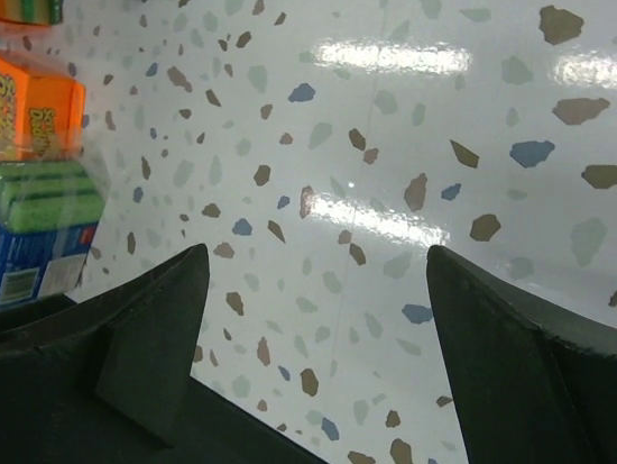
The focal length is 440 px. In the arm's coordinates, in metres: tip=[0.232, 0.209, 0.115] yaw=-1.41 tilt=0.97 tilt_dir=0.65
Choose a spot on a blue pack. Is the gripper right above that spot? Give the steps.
Blue pack: at (30, 236)
Where the gripper would land: (428, 226)
Error right in the image ≈ -0.319 m
Error up in the image ≈ -0.023 m
Image right, in the arm's axes = (cos(yaw), sin(yaw)) = (cos(-1.41), sin(-1.41)) = (0.160, -0.987)
Image up, in the arm's axes = (-sin(yaw), cos(yaw)) = (0.987, 0.160)
Move = error right * image right + error up * image up = -0.319 * (0.160, -0.987) + (-0.023) * (0.987, 0.160) = (-0.074, 0.311) m
Goal = tip + move = (0.232, 0.209) + (-0.074, 0.311) = (0.158, 0.520) m
Distance to move = sqrt((-0.074)^2 + 0.311^2) = 0.320 m
Lined up (within 0.02 m)? 0.320 >= 0.02, so no
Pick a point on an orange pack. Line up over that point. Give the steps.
Orange pack: at (27, 106)
Where the gripper would land: (428, 226)
Error right in the image ≈ -0.346 m
Error up in the image ≈ 0.089 m
Image right, in the arm's axes = (cos(yaw), sin(yaw)) = (cos(-1.41), sin(-1.41)) = (0.160, -0.987)
Image up, in the arm's axes = (-sin(yaw), cos(yaw)) = (0.987, 0.160)
Move = error right * image right + error up * image up = -0.346 * (0.160, -0.987) + 0.089 * (0.987, 0.160) = (0.032, 0.356) m
Goal = tip + move = (0.232, 0.209) + (0.032, 0.356) = (0.264, 0.565) m
Distance to move = sqrt(0.032^2 + 0.356^2) = 0.357 m
Lined up before moving (within 0.02 m)? 0.357 >= 0.02, so no
